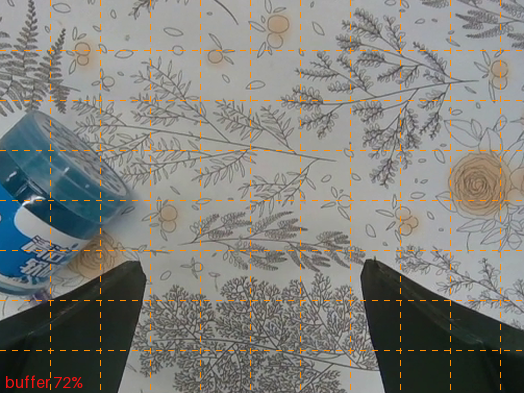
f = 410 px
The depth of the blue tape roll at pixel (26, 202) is 17.8 cm.
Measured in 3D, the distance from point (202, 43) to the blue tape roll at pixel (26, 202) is 13.5 cm.
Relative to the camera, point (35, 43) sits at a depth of 24.2 cm.
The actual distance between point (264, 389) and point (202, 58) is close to 20.4 cm.
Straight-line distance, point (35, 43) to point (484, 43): 27.1 cm.
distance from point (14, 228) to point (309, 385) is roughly 18.6 cm
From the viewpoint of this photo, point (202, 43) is 24.7 cm away.
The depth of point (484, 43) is 25.6 cm.
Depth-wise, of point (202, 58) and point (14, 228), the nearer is point (14, 228).
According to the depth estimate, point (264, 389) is 24.5 cm from the camera.
